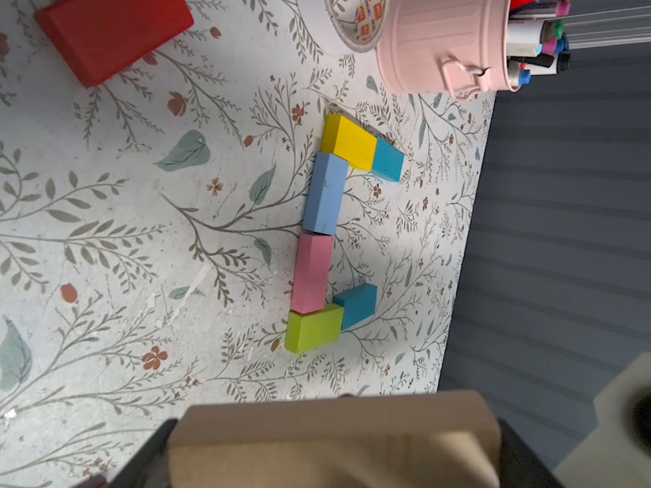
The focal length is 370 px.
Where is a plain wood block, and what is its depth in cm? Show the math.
Position in the image: (340, 466)
Edge pixels: (169, 470), (497, 459)
Span in the image = √((497 − 169)² + (470 − 459)²) = 328 px
Physical span ≈ 7.0 cm
Depth = focal length × physical span ÷ span in the image = 370 × 7.0 ÷ 328 = 7.9 cm
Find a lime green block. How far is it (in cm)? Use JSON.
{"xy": [314, 328], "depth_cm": 31.2}
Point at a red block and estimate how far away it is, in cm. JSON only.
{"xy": [123, 16], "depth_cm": 16.1}
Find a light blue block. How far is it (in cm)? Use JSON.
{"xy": [332, 168], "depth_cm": 29.7}
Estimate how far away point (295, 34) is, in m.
0.26
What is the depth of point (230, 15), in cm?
21.9
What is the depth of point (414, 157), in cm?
44.3
